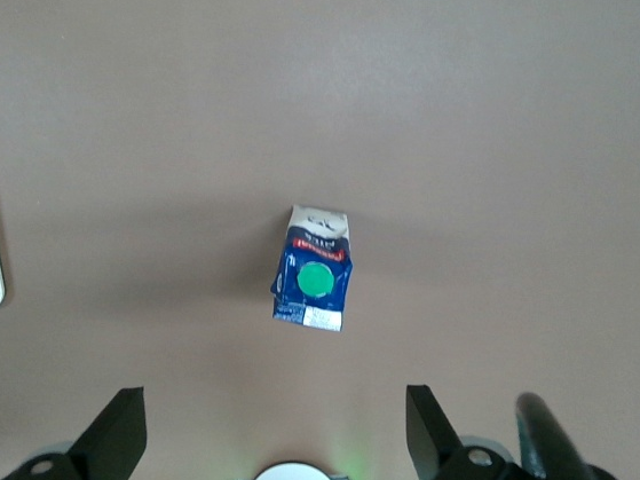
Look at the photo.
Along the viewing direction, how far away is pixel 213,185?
60.2 cm
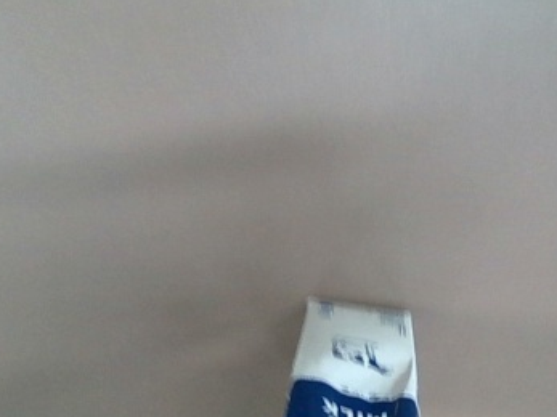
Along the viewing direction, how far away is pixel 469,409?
45.2 cm
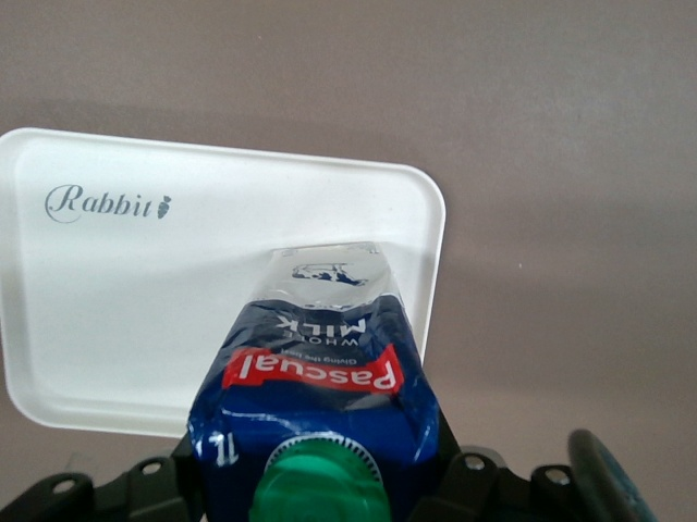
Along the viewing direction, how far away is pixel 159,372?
32.2 cm
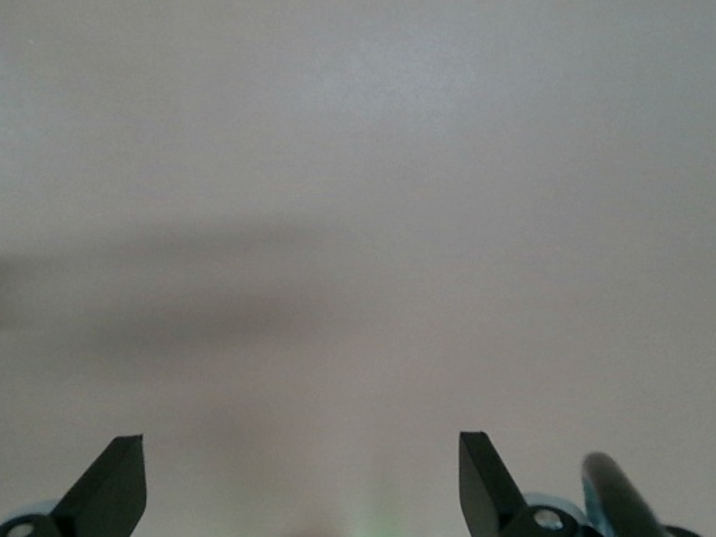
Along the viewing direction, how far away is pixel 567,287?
65.7 cm
